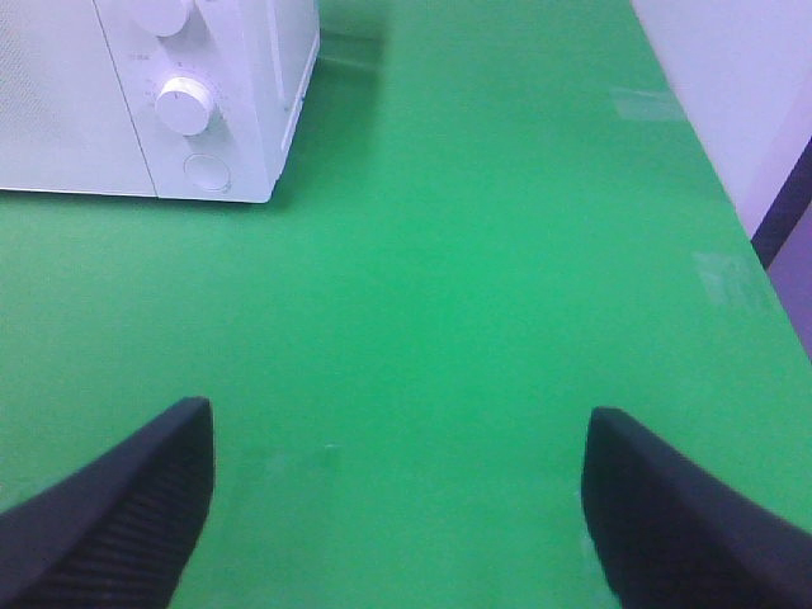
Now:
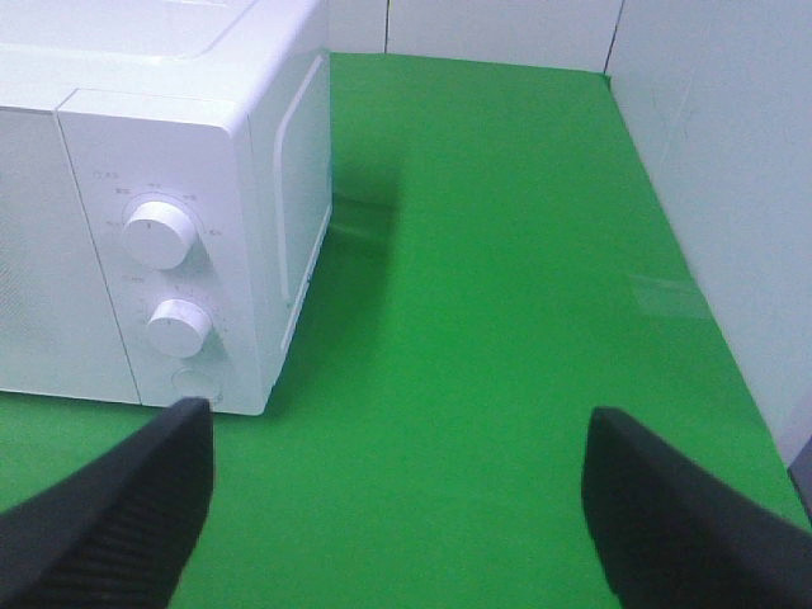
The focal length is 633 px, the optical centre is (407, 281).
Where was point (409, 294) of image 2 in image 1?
[399, 112]
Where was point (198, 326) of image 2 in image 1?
[203, 101]
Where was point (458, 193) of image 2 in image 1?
[444, 26]
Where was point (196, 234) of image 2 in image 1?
[193, 2]
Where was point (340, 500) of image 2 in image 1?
[344, 266]
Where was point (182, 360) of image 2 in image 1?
[191, 144]
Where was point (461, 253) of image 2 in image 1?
[448, 76]
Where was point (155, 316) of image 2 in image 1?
[163, 92]
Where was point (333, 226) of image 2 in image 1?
[322, 57]
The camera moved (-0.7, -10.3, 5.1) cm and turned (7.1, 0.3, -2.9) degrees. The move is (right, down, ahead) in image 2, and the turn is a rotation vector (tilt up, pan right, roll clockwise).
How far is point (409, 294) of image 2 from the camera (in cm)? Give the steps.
Match in image 1: (399, 112)
Lens distortion: small
With the camera's turn undone = (399, 112) rotated by (-7.1, -0.3, 2.9) degrees = (402, 193)
Parallax in y = 193 − 294 = -101 px
Pixels from centre = 193 − 281 = -88 px
Depth = (focal length × move down − pixels from centre × move ahead) / parallax = (633 × (-10.3) − (-88) × 5.1) / (-101) = (-6519.9 − (-448.8)) / (-101) = -6071.1 / (-101) = 60.1 cm
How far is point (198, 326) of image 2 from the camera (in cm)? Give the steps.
Match in image 1: (203, 101)
Lens distortion: small
With the camera's turn undone = (203, 101) rotated by (-7.1, -0.3, 2.9) degrees = (212, 173)
Parallax in y = 173 − 326 = -153 px
Pixels from centre = 173 − 281 = -108 px
Depth = (focal length × move down − pixels from centre × move ahead) / parallax = (633 × (-10.3) − (-108) × 5.1) / (-153) = (-6519.9 − (-550.8)) / (-153) = -5969.1 / (-153) = 39.0 cm
